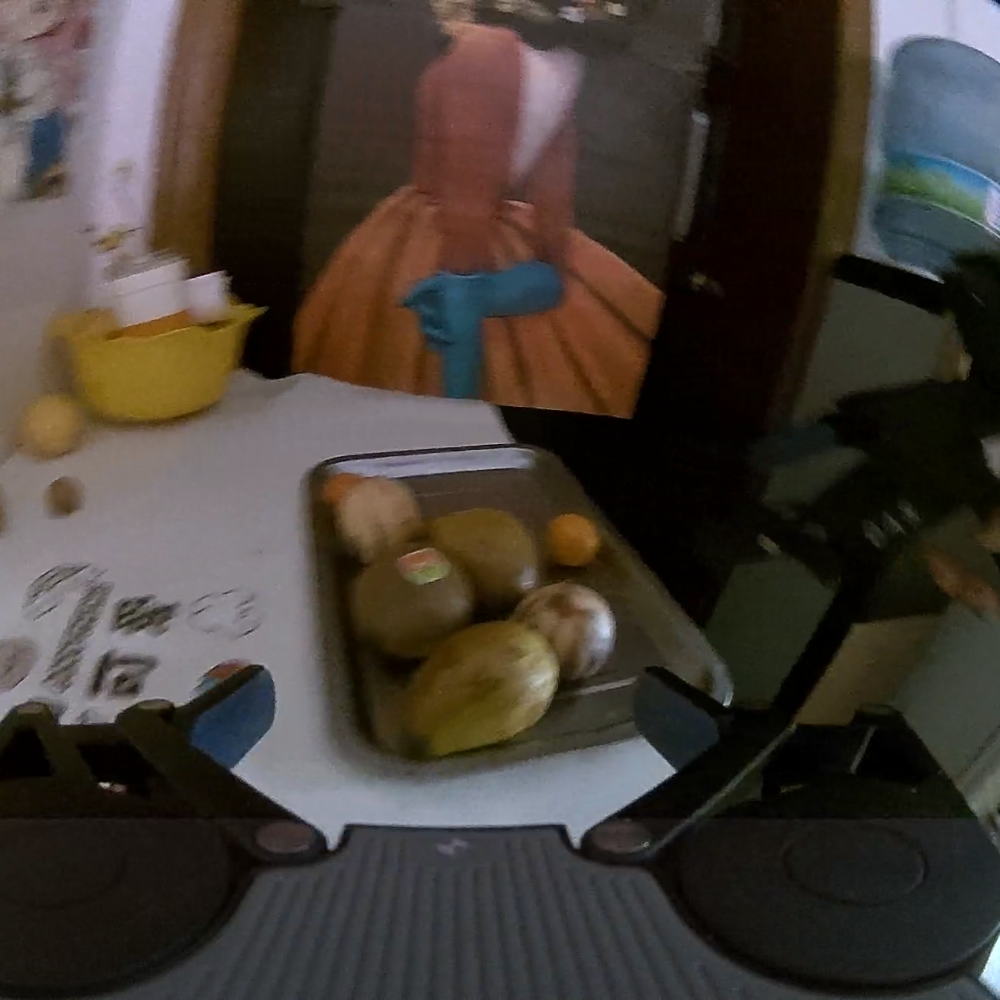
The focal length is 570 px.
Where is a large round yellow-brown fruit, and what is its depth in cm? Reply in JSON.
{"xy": [488, 681], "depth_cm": 21.9}
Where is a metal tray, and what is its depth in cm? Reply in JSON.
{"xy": [518, 481], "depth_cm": 46.4}
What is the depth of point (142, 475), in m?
0.413
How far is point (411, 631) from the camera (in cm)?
26.7
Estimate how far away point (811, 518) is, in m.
0.183
